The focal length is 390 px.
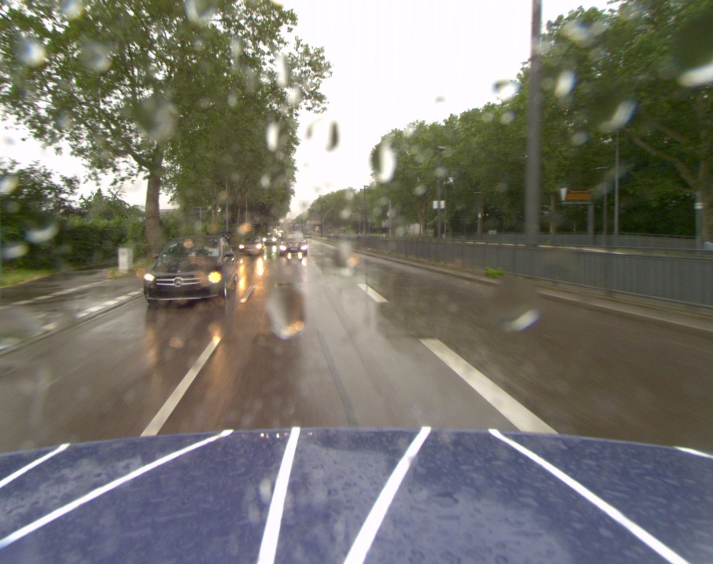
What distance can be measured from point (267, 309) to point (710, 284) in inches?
287

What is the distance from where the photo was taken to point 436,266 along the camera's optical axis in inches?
608

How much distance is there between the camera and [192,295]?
7.70 metres

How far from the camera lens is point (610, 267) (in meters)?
8.09

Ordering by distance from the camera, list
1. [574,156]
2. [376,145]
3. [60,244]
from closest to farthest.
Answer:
[60,244] < [574,156] < [376,145]

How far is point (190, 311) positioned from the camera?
25.6 feet

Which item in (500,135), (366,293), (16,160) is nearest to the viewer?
(366,293)

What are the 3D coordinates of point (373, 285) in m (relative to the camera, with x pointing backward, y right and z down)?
(-11.45, 0.36, 0.05)

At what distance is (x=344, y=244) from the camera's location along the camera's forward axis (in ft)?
123

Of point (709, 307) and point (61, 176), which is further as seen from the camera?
point (61, 176)

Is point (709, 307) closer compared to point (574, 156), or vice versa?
point (709, 307)

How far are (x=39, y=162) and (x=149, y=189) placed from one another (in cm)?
490

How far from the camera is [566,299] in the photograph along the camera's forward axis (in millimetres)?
8684

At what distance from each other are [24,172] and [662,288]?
20.3m

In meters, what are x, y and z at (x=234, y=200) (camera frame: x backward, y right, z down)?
(-46.71, -15.96, -10.45)

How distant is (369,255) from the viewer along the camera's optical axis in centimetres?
2406

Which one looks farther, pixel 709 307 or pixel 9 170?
pixel 9 170

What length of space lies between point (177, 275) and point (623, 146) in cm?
4616

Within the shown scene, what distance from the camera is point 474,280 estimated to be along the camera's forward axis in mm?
11740

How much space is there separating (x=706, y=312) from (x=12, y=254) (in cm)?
2116

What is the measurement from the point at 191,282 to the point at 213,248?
2683mm

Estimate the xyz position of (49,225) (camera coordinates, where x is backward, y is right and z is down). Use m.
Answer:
(-16.46, -15.01, -2.64)

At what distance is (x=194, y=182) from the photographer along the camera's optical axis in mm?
32795
